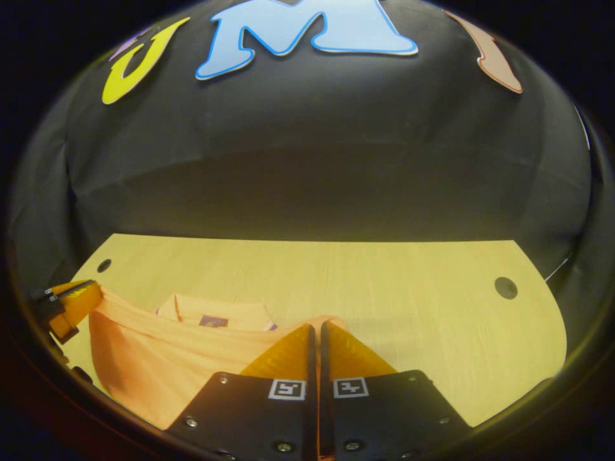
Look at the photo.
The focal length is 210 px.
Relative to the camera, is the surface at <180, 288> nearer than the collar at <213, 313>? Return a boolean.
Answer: False
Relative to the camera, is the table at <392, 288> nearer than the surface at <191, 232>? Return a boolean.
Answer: True
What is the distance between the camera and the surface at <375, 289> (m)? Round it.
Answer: Roughly 0.25 metres
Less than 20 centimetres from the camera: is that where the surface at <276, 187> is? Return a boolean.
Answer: False
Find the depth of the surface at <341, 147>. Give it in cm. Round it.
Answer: Roughly 26 centimetres
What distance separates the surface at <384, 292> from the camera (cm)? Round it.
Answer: Roughly 24 centimetres
